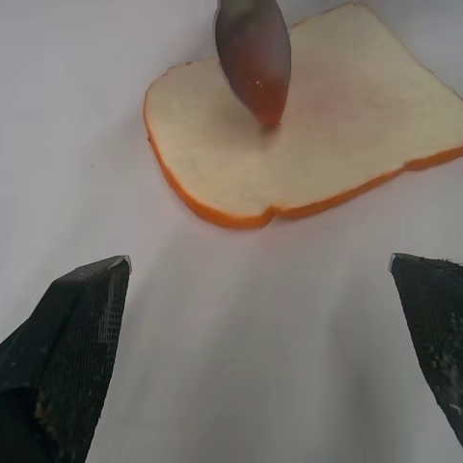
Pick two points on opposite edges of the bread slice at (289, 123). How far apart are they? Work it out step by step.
Real span ≈ 13.9 cm
Edges: (162, 170), (430, 72)
Span in pixels = √((430 − 162)² + (170 − 72)²) = 285 px
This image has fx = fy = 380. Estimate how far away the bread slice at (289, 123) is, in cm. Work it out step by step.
Distance from the camera = focal length × real span ÷ span in pixels = 380 × 13.9 ÷ 285 = 18.5 cm
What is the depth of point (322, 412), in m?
0.121
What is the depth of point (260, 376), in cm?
13.0
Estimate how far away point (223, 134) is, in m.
0.175
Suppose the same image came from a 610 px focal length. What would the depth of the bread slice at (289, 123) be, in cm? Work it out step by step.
Distance from the camera = focal length × real span ÷ span in pixels = 610 × 13.9 ÷ 285 = 29.8 cm
